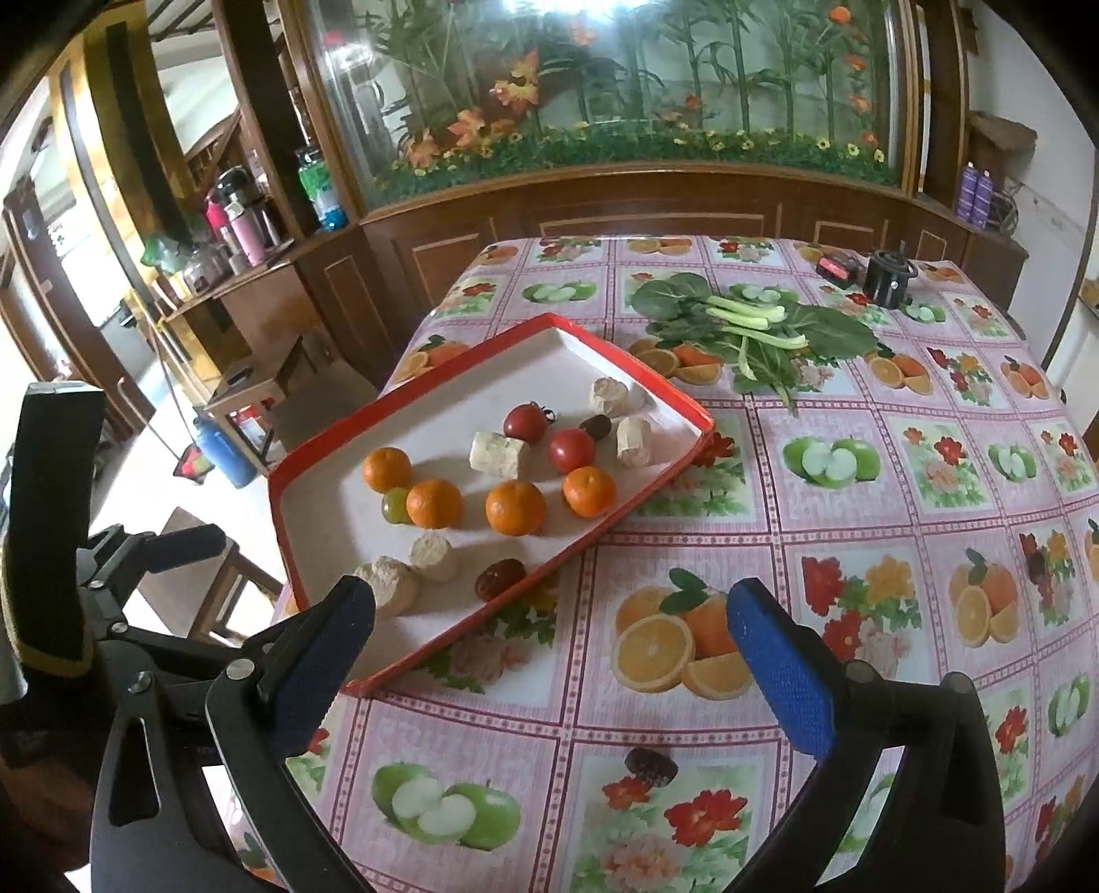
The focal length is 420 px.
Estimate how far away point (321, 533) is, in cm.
28.2
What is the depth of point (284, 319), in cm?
119.3
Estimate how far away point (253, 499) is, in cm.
139.2
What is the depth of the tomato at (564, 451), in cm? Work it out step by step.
True span ≈ 3.1 cm
Edge pixels: (548, 458), (593, 440)
Span in pixels = √((593 − 548)² + (458 − 440)²) = 48 px
Depth = focal length × true span ÷ span in pixels = 420 × 3.1 ÷ 48 = 27.1 cm
